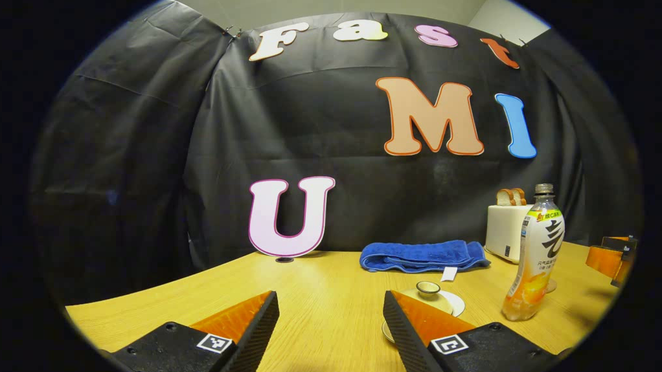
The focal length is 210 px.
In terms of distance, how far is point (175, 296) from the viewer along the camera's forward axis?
0.237 m

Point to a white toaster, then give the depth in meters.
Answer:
[507, 231], 0.392 meters

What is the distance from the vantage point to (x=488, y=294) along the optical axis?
0.764 feet

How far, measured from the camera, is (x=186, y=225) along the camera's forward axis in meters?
0.590

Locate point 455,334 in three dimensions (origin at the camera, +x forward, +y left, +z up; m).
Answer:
(0.066, -0.066, -0.085)

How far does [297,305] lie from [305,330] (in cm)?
7.8

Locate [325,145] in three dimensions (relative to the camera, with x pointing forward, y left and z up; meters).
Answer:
(0.692, 0.019, 0.155)

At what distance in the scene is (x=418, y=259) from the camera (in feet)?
1.489

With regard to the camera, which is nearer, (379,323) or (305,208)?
(379,323)

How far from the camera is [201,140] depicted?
0.631 meters

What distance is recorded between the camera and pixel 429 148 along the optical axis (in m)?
0.612

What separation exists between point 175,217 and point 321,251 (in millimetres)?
531

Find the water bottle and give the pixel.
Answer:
(534, 255)

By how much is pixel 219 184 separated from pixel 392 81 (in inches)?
28.75

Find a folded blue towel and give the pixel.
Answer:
(423, 255)

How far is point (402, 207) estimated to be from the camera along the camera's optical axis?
0.634m

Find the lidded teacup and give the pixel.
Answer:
[428, 290]

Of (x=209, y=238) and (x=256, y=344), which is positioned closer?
(x=256, y=344)

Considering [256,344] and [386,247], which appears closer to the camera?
[256,344]

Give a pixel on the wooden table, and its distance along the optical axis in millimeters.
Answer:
[320, 355], 149 millimeters

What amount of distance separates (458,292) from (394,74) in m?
0.784

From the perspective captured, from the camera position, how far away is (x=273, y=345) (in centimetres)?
16.2
